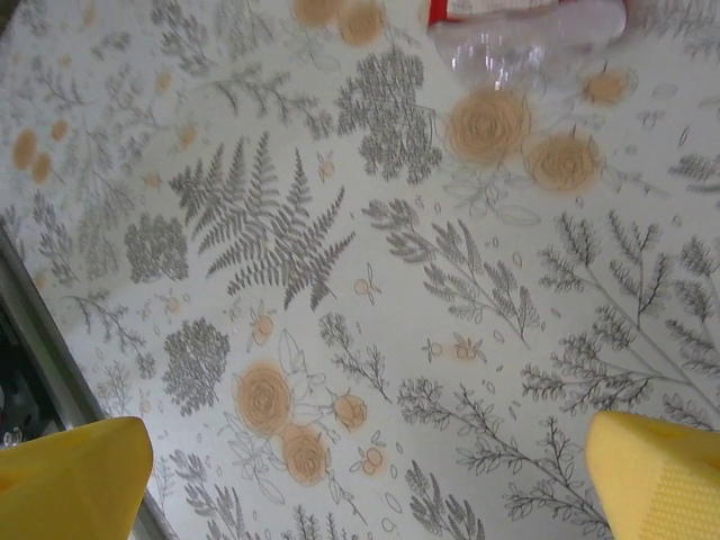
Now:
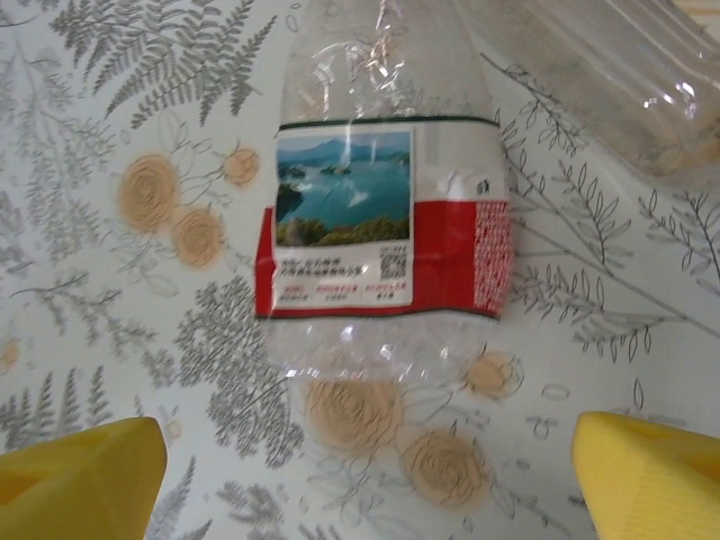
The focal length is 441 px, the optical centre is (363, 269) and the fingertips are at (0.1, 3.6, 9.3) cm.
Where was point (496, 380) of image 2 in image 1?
[613, 89]
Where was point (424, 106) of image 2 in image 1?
out of view
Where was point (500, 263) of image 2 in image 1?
out of view
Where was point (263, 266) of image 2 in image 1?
out of view
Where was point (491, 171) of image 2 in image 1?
out of view
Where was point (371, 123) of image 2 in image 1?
out of view
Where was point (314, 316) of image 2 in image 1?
[474, 22]
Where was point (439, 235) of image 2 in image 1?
out of view
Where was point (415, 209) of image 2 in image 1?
out of view
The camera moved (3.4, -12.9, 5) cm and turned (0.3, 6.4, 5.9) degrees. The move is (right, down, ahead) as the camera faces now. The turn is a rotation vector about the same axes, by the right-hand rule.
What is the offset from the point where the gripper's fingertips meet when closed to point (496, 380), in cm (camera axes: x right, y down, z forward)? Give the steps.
In image 1: (613, 89)
Lens distortion: small
With the camera's turn undone = (613, 89) rotated by (-0.3, -6.4, -5.9) degrees = (533, 80)
Disparity in y = 80 − 380 = -300 px
Pixels from centre = 80 − 269 = -189 px
Depth = (focal length × move down − pixels from centre × move ahead) / disparity = (441 × (-12.9) − (-189) × 5) / (-300) = (-5688.9 − (-945)) / (-300) = -4743.9 / (-300) = 15.8 cm
Right of the camera = (x − centre x) × depth / focal length = (496 − 363) × 15.8 / 441 = 4.8 cm
Down from the camera = (y − centre y) × depth / focal length = (380 − 269) × 15.8 / 441 = 4.0 cm
Offset = (right, down, depth) − fingertips = (4.8, 4.0, 15.8) − (0.1, 3.6, 9.3) = (4.7, 0.4, 6.5) cm
Would the fingertips close on that exact spot? no
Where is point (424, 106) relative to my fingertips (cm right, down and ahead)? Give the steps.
In image 1: out of view, so can't triangulate
Estimated depth ≈ 12.9 cm
Right of the camera = (x − centre x) × depth / focal length = (424 − 363) × 12.9 / 441 = 1.8 cm
Down from the camera = (y − centre y) × depth / focal length = (106 − 269) × 12.9 / 441 = -4.8 cm
Offset = (right, down, depth) − fingertips = (1.8, -4.8, 12.9) − (0.1, 3.6, 9.3) = (1.7, -8.4, 3.6) cm
Would the fingertips close on that exact spot? no
